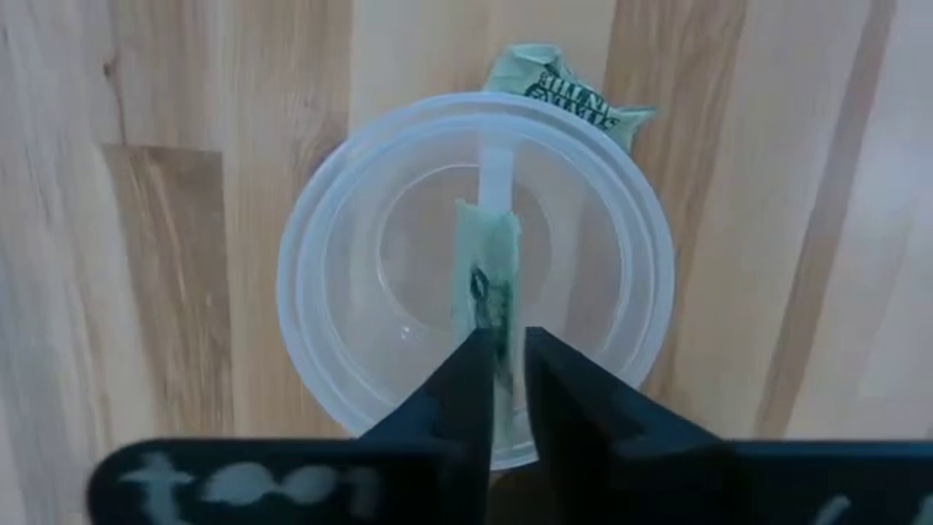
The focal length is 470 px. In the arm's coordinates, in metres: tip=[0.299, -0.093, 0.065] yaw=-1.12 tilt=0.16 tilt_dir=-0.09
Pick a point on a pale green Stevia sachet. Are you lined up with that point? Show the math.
Pale green Stevia sachet: at (529, 73)
Where the gripper would land: (480, 276)
Error right in the image ≈ 0.015 m
Error up in the image ≈ 0.073 m
Image right, in the arm's axes = (cos(yaw), sin(yaw)) = (cos(-1.12), sin(-1.12)) = (0.436, -0.900)
Image up, in the arm's axes = (-sin(yaw), cos(yaw)) = (0.900, 0.436)
Move = error right * image right + error up * image up = 0.015 * (0.436, -0.900) + 0.073 * (0.900, 0.436) = (0.072, 0.018) m
Goal = tip + move = (0.299, -0.093) + (0.072, 0.018) = (0.371, -0.075) m
Length of the move = sqrt(0.072^2 + 0.018^2) = 0.074 m
Lined up (within 0.02 m)? 0.074 >= 0.02, so no
